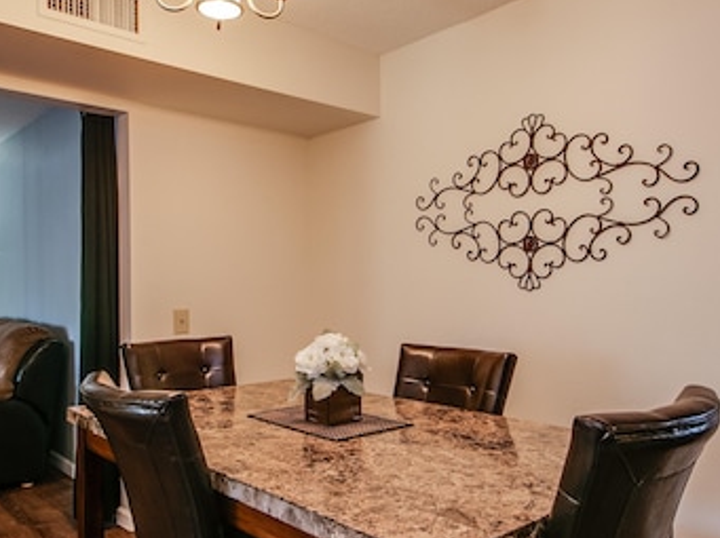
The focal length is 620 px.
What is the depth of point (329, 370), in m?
1.746
